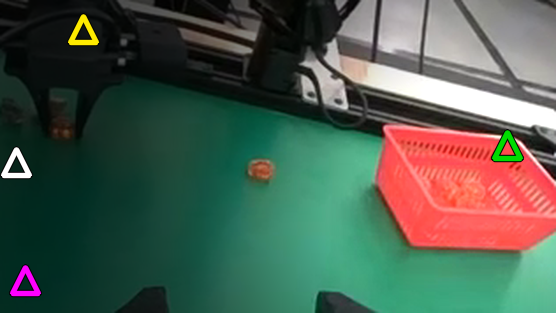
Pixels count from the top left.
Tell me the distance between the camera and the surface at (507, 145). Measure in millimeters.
Around 602 mm.

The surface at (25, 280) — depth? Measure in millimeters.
356 mm.

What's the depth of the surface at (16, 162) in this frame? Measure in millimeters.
About 441 mm from the camera.

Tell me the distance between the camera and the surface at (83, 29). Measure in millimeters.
Its depth is about 389 mm.

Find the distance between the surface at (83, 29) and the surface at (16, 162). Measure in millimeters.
About 131 mm apart.

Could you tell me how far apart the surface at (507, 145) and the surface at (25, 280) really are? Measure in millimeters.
Around 469 mm, point to point.

